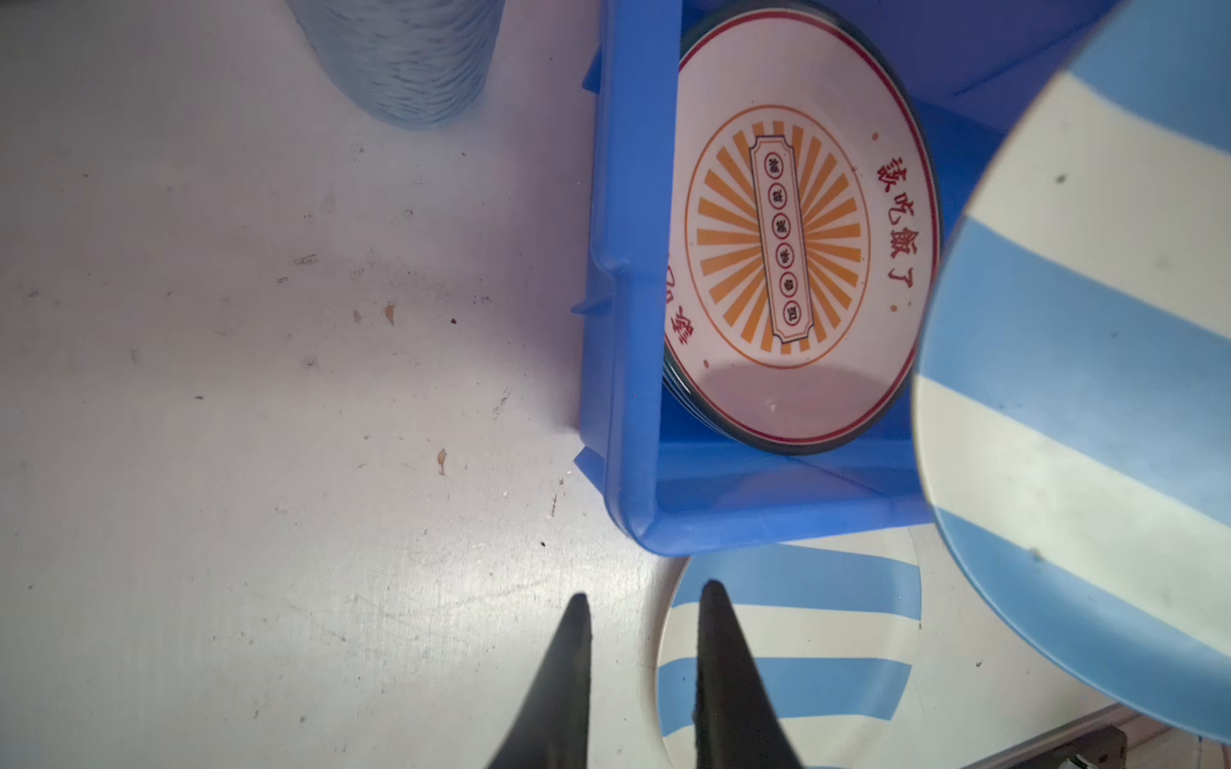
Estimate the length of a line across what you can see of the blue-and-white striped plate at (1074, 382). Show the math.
Physical span ≈ 15.0 cm
Edge pixels: (1072, 62), (1072, 673)
Span in the image = 673 - 62 = 611 px
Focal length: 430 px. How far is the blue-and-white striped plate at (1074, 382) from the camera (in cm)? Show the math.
Depth = focal length · physical span / span in the image = 430 · 15.0 / 611 = 10.6 cm
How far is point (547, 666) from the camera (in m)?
0.073
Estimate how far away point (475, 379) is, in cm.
19.6
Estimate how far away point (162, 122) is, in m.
0.154
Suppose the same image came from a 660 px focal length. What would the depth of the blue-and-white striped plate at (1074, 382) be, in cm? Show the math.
Depth = focal length · physical span / span in the image = 660 · 15.0 / 611 = 16.2 cm
